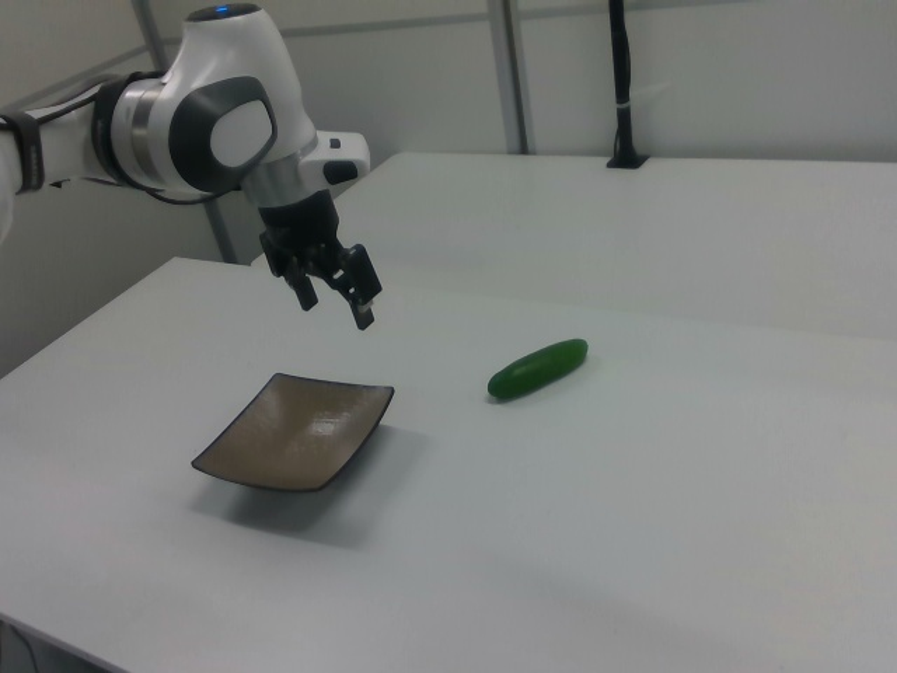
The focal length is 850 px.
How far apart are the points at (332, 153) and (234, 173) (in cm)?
11.9
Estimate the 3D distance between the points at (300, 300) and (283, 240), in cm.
12.7
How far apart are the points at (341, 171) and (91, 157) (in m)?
0.223
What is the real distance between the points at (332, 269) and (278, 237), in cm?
6.7
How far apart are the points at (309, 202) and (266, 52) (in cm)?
15.2
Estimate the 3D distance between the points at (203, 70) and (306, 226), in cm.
18.8
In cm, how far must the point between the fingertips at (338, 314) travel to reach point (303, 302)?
4.6
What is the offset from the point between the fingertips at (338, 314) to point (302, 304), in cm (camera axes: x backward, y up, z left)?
-1.4, 1.2, 4.4
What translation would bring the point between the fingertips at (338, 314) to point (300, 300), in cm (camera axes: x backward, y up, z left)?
-1.0, 1.6, 4.5
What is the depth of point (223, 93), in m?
0.713
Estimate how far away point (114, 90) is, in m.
0.742
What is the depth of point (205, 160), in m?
0.706
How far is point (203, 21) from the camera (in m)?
0.727
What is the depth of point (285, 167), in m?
0.804
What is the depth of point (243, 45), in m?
0.734
